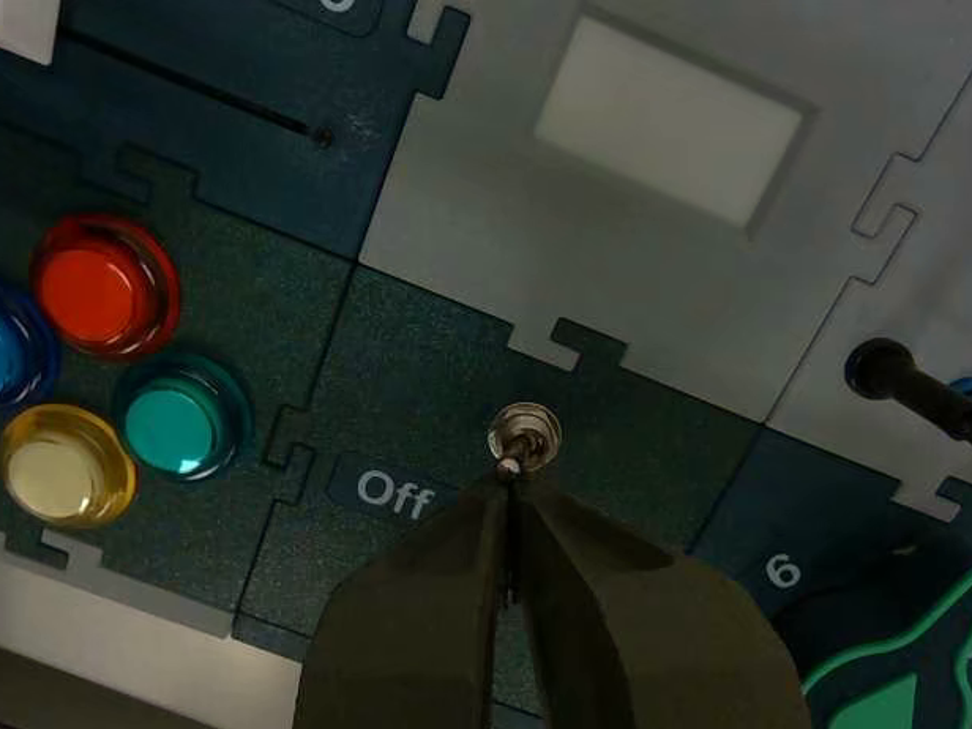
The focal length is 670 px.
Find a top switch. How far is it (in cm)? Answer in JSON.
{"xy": [521, 434], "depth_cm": 14.8}
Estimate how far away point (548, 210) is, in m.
0.136
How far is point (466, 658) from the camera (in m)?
0.070
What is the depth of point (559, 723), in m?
0.104
